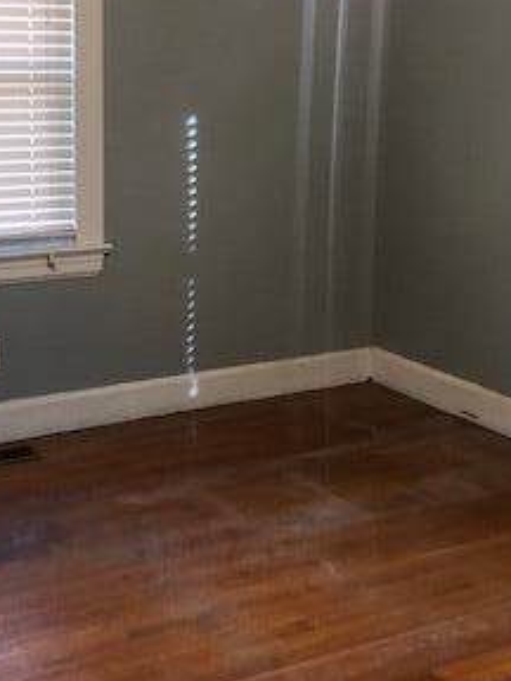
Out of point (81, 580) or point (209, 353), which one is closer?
point (81, 580)

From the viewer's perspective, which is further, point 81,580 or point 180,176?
point 180,176

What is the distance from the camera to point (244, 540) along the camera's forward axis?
3223mm

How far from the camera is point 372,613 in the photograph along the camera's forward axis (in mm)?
2861

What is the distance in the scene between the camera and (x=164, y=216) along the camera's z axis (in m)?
4.04

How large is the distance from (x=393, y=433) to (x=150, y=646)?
1680 millimetres

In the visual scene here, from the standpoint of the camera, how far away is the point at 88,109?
12.3 feet

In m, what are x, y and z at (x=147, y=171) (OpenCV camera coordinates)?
(-0.39, -0.61, 3.96)

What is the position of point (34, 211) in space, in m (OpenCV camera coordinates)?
(-0.77, -0.45, 3.76)

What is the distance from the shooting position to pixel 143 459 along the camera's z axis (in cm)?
376

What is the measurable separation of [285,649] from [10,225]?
177 centimetres

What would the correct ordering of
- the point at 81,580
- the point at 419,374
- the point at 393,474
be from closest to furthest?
the point at 81,580 → the point at 393,474 → the point at 419,374

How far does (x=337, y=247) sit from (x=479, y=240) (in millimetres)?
627

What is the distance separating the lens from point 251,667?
260cm

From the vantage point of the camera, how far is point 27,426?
12.8 feet

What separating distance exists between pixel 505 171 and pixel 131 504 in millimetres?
1773

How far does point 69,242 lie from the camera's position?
3.86m

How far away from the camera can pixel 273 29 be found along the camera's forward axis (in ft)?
13.5

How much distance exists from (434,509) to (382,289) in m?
1.33

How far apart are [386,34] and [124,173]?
4.12ft

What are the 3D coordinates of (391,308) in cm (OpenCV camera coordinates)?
(55, -14, 457)

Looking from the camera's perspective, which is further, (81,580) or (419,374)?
(419,374)

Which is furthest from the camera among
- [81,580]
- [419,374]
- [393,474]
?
[419,374]
